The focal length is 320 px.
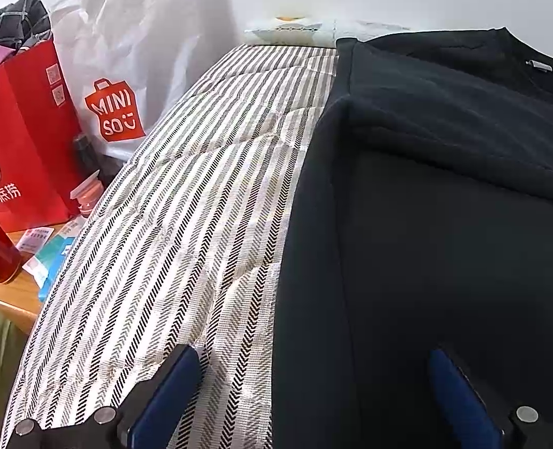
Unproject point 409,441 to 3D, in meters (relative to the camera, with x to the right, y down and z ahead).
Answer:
(0.043, 0.072, 0.081)

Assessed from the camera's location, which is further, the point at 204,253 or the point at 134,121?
the point at 134,121

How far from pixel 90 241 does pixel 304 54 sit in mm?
316

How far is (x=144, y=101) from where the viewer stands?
364 mm

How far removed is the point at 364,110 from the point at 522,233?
11.5cm

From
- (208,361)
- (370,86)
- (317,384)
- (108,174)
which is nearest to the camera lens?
(317,384)

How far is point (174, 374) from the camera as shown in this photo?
0.089 metres

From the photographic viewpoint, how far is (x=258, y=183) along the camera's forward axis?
176 millimetres

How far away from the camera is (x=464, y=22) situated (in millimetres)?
322

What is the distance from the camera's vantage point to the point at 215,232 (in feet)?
0.503

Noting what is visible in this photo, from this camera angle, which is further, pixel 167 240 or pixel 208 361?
pixel 167 240

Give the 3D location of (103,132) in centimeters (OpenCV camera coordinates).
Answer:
(-25.4, -13.9, 40.3)

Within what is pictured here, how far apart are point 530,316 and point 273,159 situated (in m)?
0.166

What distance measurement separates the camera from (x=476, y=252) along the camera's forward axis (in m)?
0.130

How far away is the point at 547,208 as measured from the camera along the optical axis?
145mm

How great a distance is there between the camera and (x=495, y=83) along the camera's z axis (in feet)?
0.958

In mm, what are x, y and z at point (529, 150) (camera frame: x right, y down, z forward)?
(180, -61, 173)

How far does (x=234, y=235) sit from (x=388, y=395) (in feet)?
0.323

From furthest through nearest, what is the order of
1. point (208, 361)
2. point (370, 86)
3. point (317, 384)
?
point (370, 86)
point (208, 361)
point (317, 384)

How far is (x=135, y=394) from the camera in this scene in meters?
0.076

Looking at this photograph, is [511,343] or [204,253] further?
[204,253]

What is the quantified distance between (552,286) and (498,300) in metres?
0.040

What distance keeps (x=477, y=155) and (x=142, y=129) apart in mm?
385
